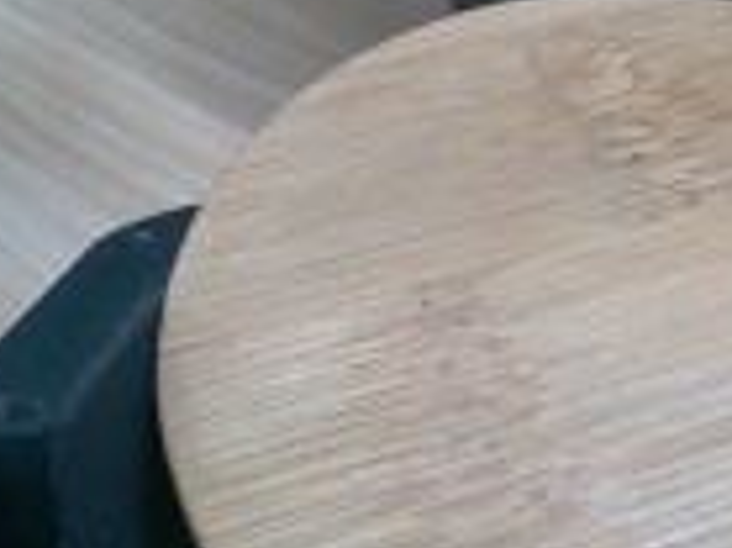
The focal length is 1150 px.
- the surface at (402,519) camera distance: 0.052 m
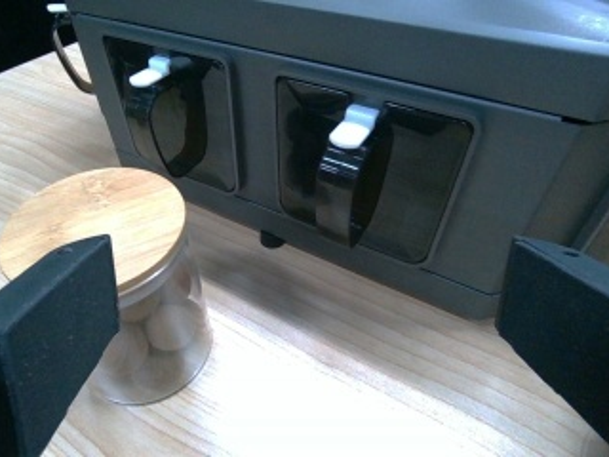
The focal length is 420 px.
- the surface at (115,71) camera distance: 0.191 m
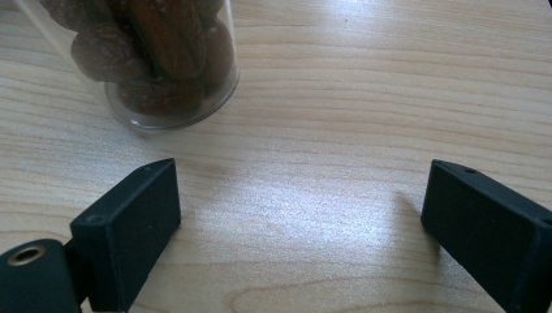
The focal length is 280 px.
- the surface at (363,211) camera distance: 0.112 m
